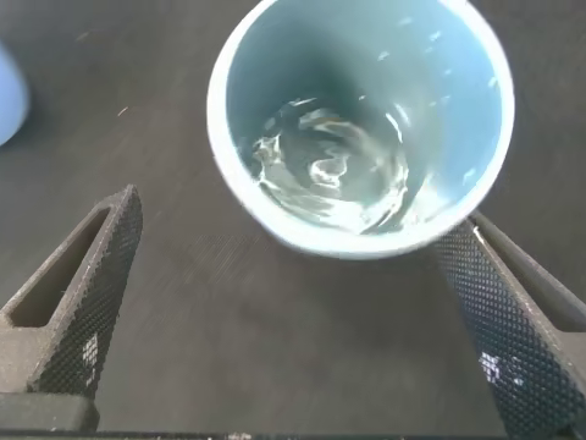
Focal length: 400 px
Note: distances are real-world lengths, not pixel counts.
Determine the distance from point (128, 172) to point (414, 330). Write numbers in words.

one hundred fifty-seven millimetres

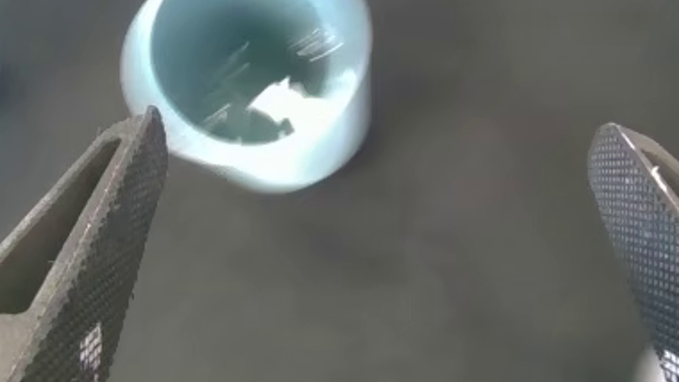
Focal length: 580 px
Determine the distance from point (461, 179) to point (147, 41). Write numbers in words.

one hundred fifty millimetres

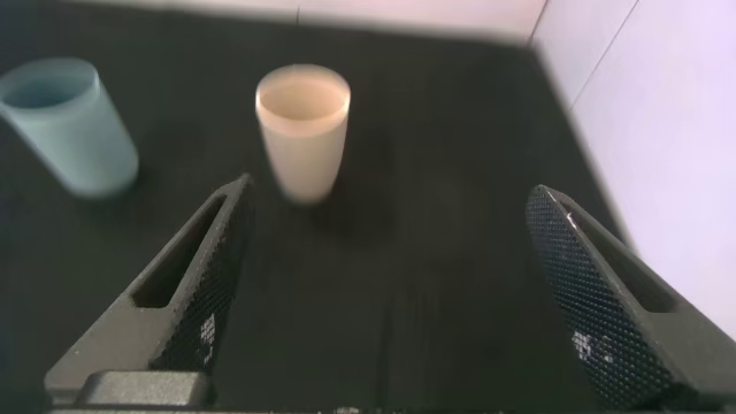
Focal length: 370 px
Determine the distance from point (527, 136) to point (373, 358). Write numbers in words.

three hundred forty millimetres

